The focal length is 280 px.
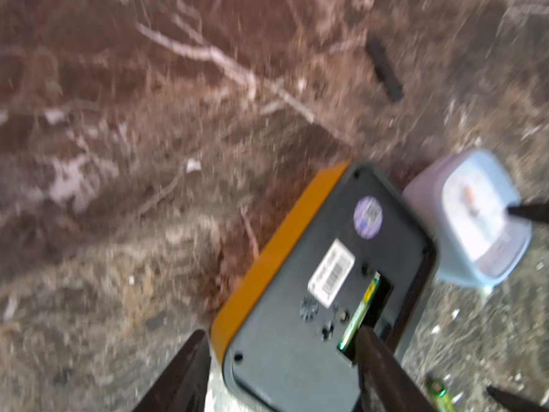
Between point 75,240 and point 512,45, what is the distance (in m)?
0.472

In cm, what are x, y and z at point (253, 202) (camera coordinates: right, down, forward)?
(-1.4, -0.3, 18.9)

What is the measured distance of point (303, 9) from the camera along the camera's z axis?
8.23 inches

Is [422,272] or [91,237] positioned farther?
[422,272]

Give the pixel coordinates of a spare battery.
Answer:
[445,404]

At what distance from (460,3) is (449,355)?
0.336 meters

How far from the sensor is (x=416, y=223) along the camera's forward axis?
0.194 meters

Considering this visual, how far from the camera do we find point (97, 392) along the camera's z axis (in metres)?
0.154

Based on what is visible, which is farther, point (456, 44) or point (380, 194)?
point (456, 44)

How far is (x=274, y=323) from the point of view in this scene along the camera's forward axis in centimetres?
15.3

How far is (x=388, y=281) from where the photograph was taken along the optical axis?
184 mm

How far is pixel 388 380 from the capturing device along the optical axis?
7.3 centimetres

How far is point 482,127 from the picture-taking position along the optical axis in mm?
287

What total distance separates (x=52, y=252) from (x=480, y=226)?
0.281m

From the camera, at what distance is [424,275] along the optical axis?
194 millimetres

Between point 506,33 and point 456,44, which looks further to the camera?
point 506,33

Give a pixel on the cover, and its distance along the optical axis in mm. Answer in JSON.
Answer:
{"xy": [384, 69], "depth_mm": 237}

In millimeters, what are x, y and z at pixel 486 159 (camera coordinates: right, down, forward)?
(176, -36, 223)

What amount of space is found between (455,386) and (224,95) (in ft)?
0.995
